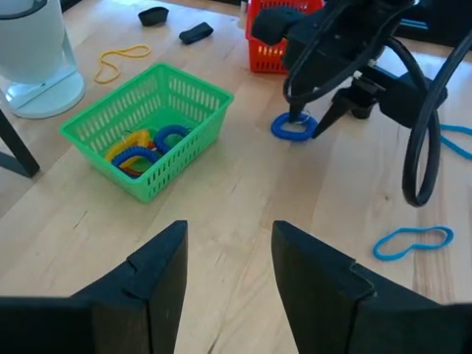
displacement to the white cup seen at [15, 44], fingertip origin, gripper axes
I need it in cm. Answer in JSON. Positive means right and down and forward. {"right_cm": -20.1, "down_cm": -7.6, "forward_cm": 25.5}
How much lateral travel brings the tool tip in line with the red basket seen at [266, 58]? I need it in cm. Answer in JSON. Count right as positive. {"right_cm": 8.2}
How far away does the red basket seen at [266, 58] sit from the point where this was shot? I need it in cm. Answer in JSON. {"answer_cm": 44.3}
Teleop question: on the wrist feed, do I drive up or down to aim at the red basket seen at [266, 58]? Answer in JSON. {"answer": "up"}
